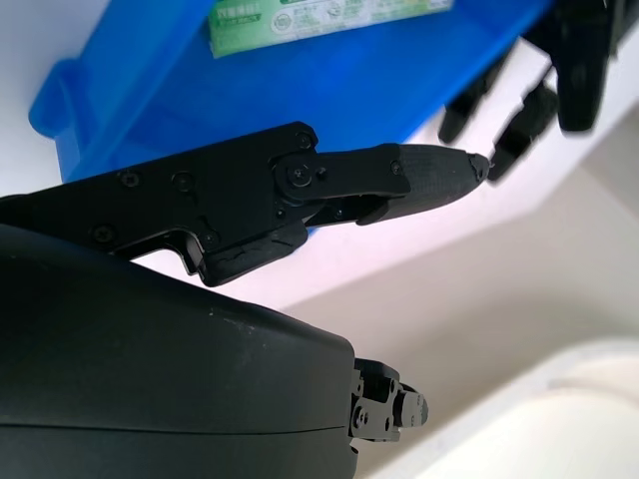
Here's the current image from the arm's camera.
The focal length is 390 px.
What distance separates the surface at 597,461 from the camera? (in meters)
The surface at 597,461 sits about 0.683 meters away.

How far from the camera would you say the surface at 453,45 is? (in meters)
Close to 0.239 meters.

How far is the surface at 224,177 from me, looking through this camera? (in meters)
That's 0.079 meters.

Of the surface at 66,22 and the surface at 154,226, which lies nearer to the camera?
The surface at 154,226 is closer to the camera.

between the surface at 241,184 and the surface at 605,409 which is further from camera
I think the surface at 605,409.

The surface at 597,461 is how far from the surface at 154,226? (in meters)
About 0.884 meters apart.

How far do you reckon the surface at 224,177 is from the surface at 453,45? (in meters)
It's about 0.215 meters.

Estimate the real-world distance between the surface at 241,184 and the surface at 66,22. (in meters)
0.163 meters

